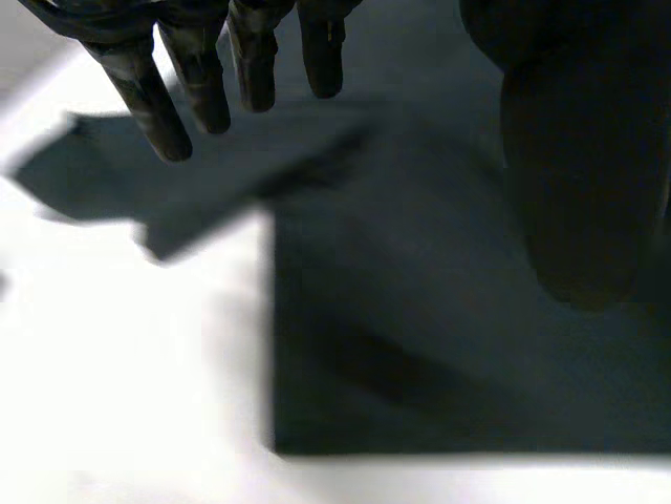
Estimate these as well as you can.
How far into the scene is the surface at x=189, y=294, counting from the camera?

about 27.4 cm

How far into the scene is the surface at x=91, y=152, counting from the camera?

about 42.8 cm

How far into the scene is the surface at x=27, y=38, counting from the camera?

about 63.4 cm

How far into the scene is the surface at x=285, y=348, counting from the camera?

about 23.6 cm

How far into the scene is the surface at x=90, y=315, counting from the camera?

about 28.7 cm

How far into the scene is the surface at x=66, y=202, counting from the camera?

about 38.5 cm

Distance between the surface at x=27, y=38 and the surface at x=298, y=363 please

about 72.8 cm

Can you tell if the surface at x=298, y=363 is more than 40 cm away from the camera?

no

